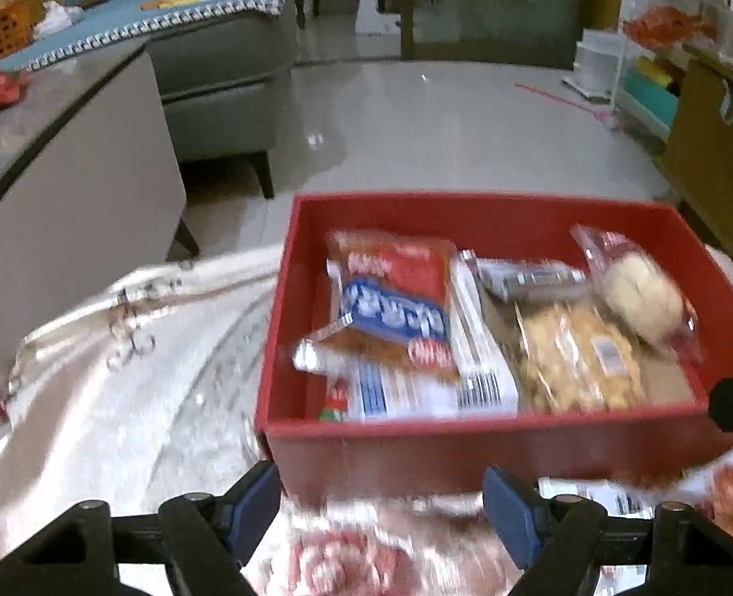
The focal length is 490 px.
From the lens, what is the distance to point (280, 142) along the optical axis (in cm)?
114.9

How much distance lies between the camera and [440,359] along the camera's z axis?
240 millimetres

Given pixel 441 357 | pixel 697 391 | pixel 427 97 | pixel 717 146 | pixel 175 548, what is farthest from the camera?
pixel 427 97

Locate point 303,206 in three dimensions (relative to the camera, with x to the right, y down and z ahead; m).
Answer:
(-0.041, -0.061, 0.315)

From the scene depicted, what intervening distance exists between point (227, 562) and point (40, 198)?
0.40 meters

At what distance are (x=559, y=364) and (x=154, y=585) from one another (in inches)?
9.75

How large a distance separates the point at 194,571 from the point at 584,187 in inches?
42.90

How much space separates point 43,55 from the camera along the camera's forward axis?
2.012 ft

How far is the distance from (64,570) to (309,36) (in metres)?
2.35

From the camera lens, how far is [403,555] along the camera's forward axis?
0.21 m

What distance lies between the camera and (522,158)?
107.1cm

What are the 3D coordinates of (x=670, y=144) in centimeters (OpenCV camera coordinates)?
(58.2, -32.0, 78.0)

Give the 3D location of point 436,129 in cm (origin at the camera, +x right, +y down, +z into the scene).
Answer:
(17.5, -43.7, 118.8)

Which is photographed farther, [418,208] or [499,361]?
[418,208]

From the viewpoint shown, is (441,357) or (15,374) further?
(15,374)

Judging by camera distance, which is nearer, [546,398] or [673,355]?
[546,398]

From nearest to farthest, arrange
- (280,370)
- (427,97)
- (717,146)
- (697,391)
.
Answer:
(280,370) < (697,391) < (717,146) < (427,97)

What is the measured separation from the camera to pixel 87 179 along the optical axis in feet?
1.41

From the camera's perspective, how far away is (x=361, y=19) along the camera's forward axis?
1963 mm

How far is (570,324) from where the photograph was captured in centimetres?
27.5

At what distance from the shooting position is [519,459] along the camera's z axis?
204 mm

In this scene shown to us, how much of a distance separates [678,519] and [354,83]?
5.190ft

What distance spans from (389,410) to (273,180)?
86.1 centimetres
